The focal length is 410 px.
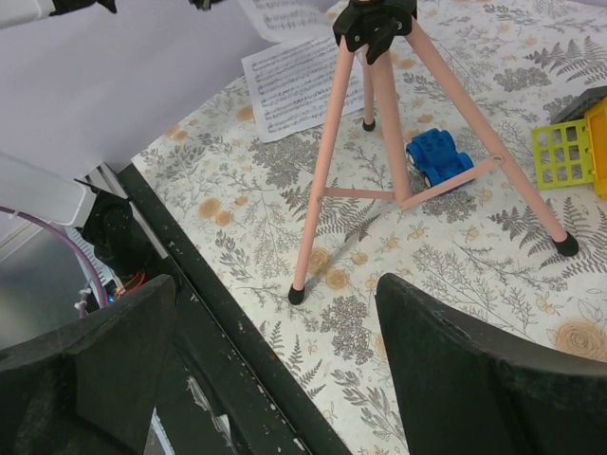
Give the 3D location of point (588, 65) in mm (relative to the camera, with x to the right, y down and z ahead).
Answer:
(395, -225, 593)

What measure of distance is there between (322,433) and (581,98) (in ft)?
1.45

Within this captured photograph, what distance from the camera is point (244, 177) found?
67.0cm

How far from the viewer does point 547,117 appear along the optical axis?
563 millimetres

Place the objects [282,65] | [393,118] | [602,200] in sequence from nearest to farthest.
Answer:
[393,118] < [602,200] < [282,65]

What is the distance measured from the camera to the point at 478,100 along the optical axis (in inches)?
24.22

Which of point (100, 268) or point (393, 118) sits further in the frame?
point (100, 268)

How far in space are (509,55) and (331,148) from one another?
1.453 ft

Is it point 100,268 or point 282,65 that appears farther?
point 282,65

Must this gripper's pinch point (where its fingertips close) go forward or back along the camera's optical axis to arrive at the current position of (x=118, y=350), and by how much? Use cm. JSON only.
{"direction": "back", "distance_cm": 5.5}

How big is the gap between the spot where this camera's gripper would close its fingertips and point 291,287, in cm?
35.2

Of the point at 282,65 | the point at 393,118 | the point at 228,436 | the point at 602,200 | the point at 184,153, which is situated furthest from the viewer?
the point at 282,65

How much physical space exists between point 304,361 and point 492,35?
59.8 cm

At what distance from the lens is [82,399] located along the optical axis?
0.251ft

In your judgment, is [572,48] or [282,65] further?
[282,65]

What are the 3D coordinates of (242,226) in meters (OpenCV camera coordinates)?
(-0.093, -0.002, 0.611)

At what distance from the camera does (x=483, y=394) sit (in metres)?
0.07

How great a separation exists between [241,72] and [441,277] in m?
0.62

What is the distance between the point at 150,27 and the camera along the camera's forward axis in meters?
0.74

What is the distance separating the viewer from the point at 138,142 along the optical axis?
841 mm

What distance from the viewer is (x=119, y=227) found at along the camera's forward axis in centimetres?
53.2

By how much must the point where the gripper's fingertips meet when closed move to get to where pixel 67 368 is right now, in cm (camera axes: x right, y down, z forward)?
(-3.3, 0.6, -7.7)

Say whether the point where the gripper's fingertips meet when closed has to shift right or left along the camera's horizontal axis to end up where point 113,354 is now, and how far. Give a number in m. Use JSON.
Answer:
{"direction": "left", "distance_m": 0.033}

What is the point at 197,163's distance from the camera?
2.377ft

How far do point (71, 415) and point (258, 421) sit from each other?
1.343 feet

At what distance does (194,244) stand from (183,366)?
0.19 metres

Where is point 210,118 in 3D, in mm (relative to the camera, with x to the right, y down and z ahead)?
(-184, -214, 795)
